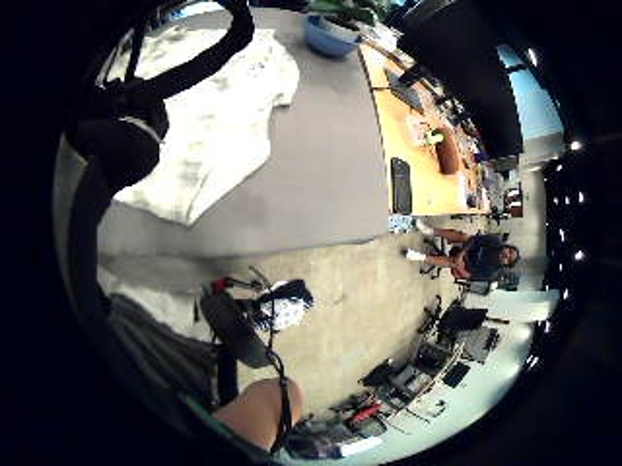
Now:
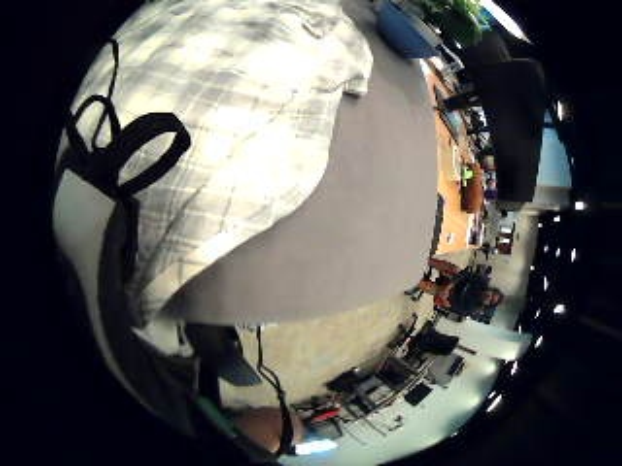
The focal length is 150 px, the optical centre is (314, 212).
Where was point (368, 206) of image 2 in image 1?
[307, 170]
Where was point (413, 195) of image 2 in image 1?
[351, 160]
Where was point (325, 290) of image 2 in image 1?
[287, 225]
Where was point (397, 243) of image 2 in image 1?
[343, 194]
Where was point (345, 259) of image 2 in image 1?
[296, 204]
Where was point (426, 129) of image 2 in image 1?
[361, 110]
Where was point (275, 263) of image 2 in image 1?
[251, 206]
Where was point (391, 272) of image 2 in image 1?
[345, 217]
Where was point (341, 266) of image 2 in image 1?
[295, 209]
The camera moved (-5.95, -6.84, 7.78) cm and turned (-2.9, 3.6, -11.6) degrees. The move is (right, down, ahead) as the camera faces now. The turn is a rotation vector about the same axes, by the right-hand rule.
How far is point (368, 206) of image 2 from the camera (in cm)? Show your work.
Same point in image 1: (307, 170)
Lens distortion: small
With the camera's turn undone = (307, 170) rotated by (2.9, -3.6, 11.6) degrees = (307, 160)
Disparity in x = 307 - 368 = -61 px
Pixels from centre = 307 - 314 = -7 px
Depth = (focal length × move right - pixels from centre × move ahead) / disparity = (150 × (-5.95) - (-7) × 7.78) / (-61) = (-892.5 - (-54.46)) / (-61) = -838.04 / (-61) = 13.7 cm
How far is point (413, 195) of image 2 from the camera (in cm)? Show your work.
Same point in image 1: (351, 160)
Lens distortion: too large to triangulate
Depth by eye ≈ 17.1 cm
